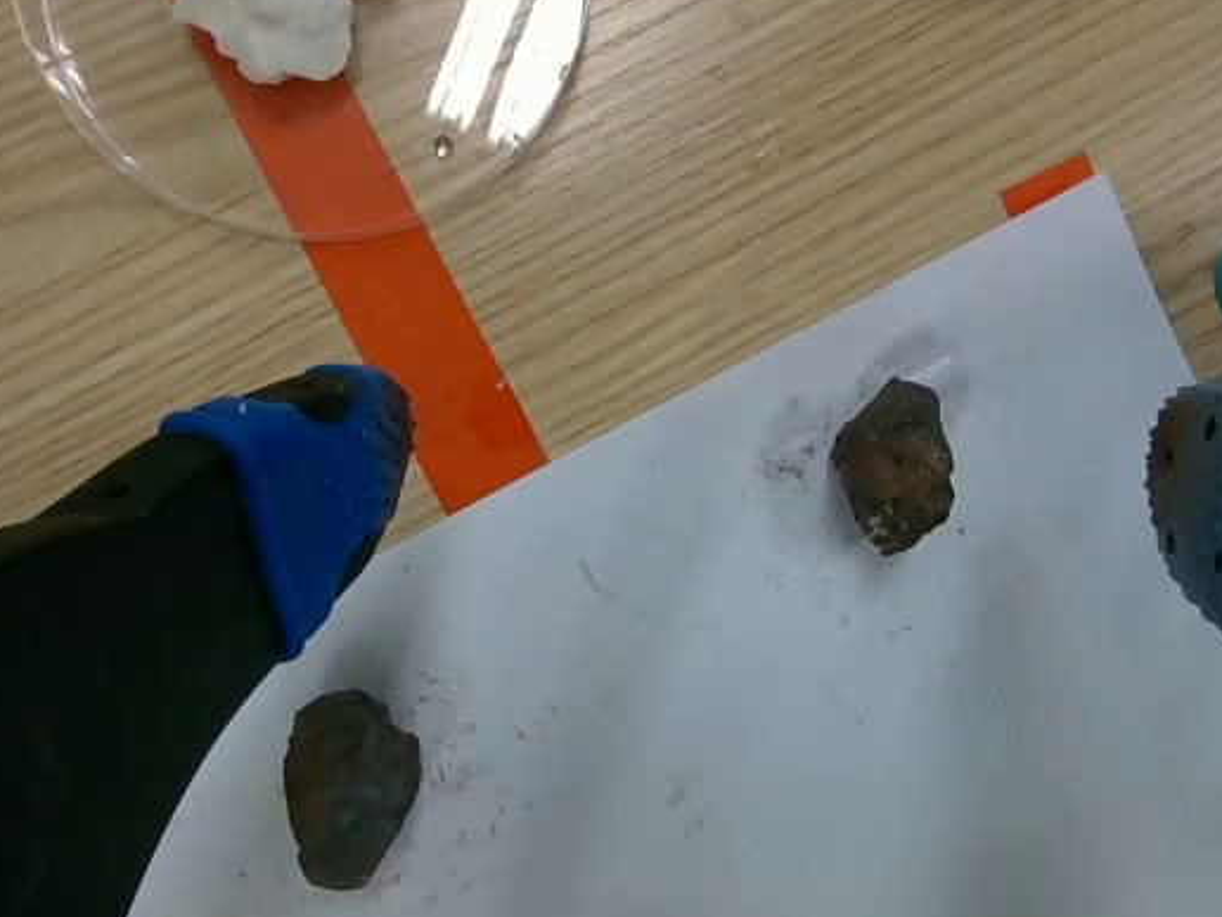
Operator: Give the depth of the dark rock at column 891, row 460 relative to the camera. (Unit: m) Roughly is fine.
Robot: 0.15 m
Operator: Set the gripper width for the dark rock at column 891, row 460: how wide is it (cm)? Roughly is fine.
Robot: 2 cm
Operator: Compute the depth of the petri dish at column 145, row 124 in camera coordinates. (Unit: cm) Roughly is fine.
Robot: 16 cm
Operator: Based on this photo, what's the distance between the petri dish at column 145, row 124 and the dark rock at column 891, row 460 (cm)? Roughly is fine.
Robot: 14 cm
